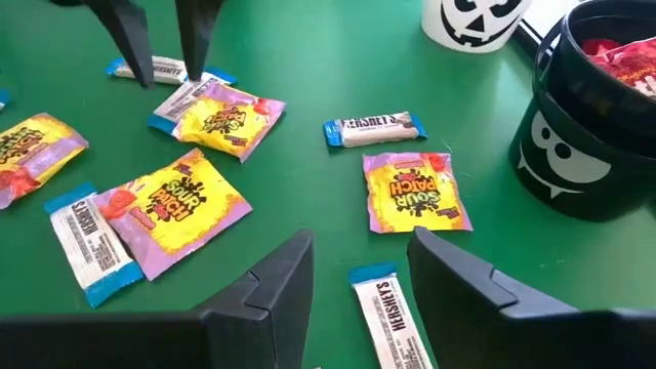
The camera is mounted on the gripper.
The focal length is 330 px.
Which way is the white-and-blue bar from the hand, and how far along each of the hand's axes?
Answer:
It's 2.2 centimeters right, 9.4 centimeters down and 6.8 centimeters forward.
